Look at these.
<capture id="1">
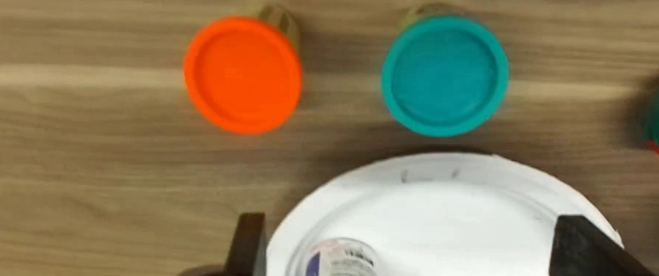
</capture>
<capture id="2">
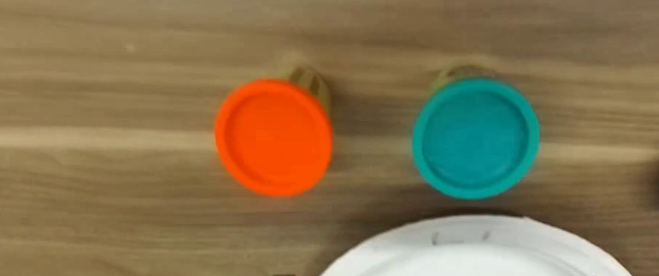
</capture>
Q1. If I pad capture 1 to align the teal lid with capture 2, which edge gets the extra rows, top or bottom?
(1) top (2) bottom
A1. (1)

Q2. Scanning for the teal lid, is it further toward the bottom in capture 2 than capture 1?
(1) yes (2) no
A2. (1)

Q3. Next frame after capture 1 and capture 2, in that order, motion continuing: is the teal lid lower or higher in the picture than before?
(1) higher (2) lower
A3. (2)

